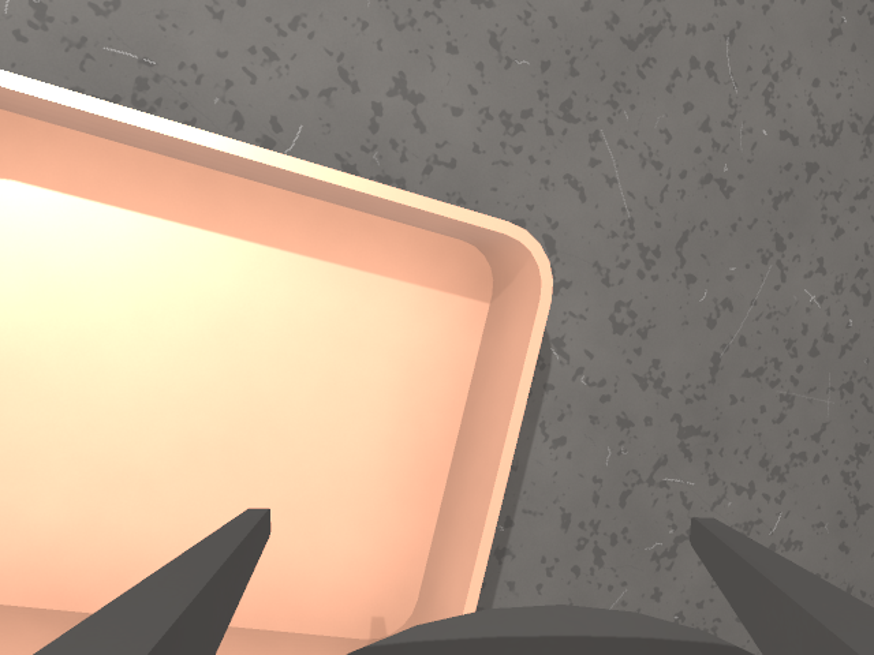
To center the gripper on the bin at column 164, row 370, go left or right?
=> left
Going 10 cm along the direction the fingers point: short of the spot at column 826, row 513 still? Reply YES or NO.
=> YES
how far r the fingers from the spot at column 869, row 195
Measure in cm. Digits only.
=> 30.5
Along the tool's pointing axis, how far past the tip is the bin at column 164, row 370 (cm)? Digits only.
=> 11.0
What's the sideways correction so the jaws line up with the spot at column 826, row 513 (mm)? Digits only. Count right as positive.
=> +188
